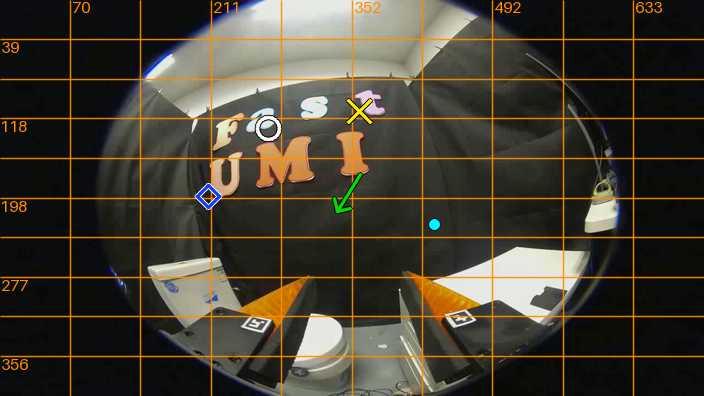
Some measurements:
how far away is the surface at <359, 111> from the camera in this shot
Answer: Roughly 120.8 cm.
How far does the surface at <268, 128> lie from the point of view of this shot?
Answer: The depth is 115.8 cm.
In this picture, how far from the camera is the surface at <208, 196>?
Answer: 111.0 cm or so.
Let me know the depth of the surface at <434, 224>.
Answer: Looks like 116.0 cm.
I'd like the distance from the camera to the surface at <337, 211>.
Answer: 114.0 cm from the camera.
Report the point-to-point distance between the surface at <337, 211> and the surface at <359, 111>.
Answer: It comes to 88.3 cm.
